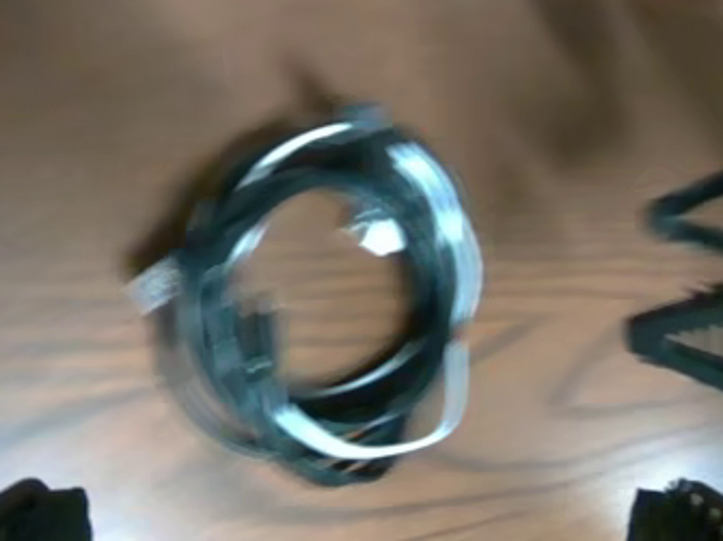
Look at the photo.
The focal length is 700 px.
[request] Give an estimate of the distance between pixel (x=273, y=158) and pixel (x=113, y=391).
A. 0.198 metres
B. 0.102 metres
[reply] B
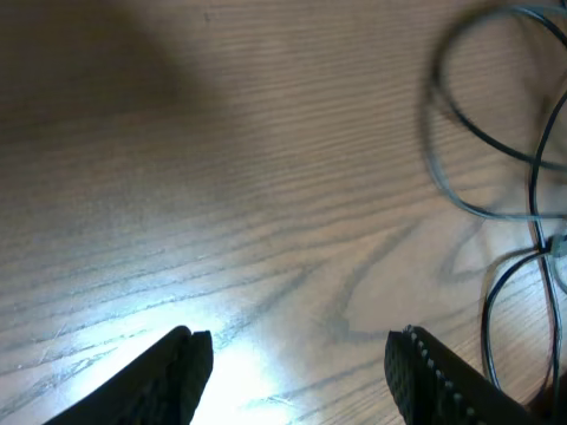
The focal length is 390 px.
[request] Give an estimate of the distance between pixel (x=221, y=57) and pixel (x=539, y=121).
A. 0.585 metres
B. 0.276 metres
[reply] B
